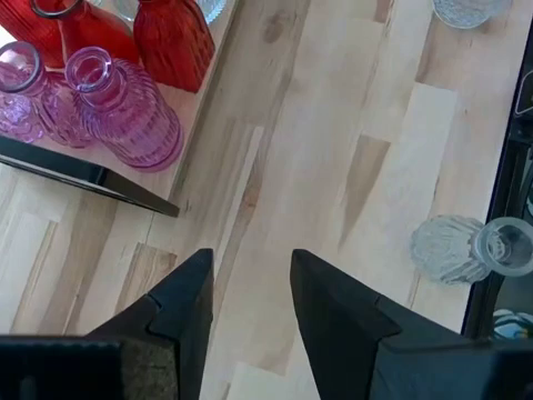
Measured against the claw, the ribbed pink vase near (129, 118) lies left.
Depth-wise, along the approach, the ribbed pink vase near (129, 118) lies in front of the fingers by 15.3 centimetres.
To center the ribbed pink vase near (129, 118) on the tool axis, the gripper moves 7.6 centimetres left and 2.6 centimetres up.
